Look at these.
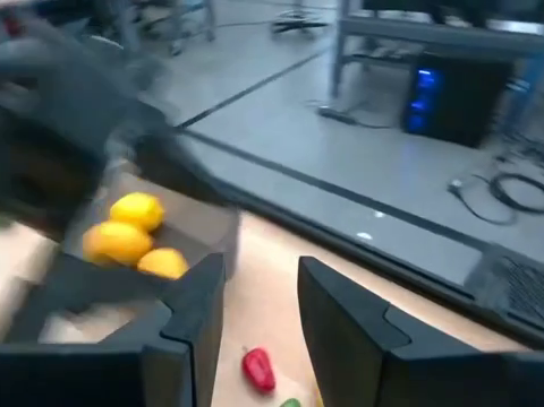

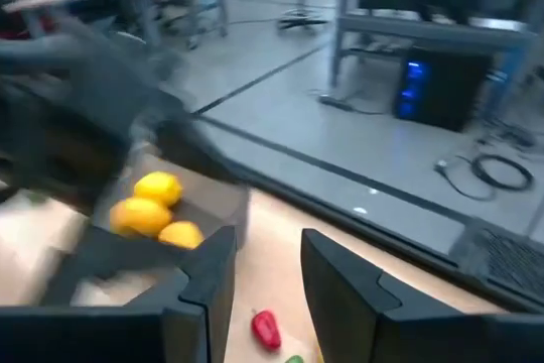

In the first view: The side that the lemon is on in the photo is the left.
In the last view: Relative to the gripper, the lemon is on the left.
